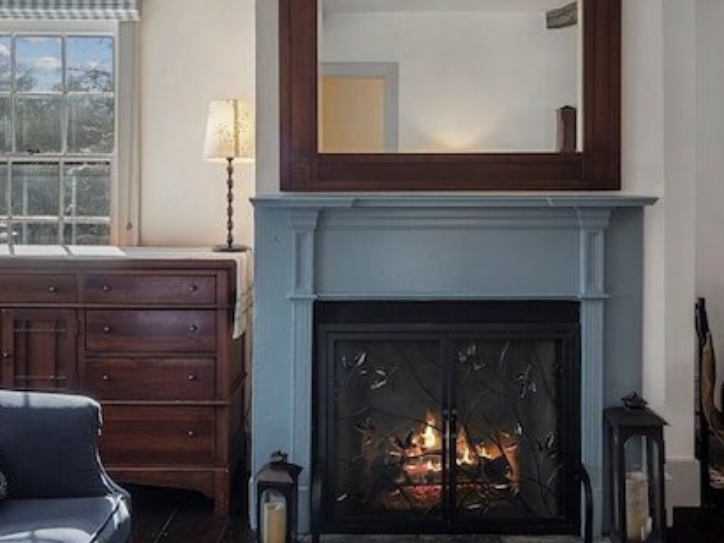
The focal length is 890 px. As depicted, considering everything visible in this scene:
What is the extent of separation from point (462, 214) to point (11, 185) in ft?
7.05

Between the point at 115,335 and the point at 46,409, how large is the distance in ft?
3.76

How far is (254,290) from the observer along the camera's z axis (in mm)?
3404

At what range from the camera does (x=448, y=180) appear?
11.0ft

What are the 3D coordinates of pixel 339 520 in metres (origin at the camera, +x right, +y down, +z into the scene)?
(-0.09, 0.93, 3.36)

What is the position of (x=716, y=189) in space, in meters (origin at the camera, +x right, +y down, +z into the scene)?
(1.63, -0.38, 4.06)

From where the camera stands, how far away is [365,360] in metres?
3.38

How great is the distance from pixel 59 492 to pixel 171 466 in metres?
1.21

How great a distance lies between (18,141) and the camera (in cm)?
410

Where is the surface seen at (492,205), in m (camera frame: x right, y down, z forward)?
(0.48, -0.24, 3.28)

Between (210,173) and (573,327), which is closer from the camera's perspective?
(573,327)

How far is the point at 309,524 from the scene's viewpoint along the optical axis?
3.36m

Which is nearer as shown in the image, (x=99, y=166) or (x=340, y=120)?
(x=340, y=120)

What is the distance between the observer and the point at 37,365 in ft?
11.7

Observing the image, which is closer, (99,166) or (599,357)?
(599,357)

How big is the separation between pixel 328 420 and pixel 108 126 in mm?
1764

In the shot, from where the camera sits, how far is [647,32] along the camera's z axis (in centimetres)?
333

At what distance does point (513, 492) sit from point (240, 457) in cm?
125

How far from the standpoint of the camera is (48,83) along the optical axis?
4081mm

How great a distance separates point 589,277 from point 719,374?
1.19 m

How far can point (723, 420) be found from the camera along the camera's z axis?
3.90m
